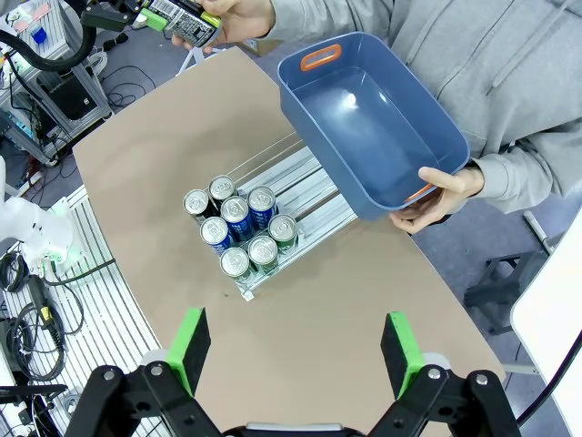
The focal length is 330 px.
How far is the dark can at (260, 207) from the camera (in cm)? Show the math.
True span ≈ 4.8 cm
Edges: (250, 210), (275, 204)
Apparent span = √((275 - 250)² + (210 - 204)²) = 26 px
Depth = focal length · true span / apparent span = 330 · 4.8 / 26 = 60.9 cm
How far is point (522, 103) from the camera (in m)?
0.40
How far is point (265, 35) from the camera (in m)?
0.46
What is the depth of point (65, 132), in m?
1.60
